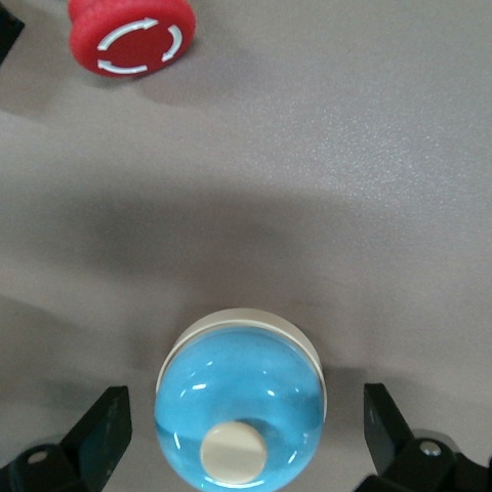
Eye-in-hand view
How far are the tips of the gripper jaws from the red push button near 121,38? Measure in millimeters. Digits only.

134

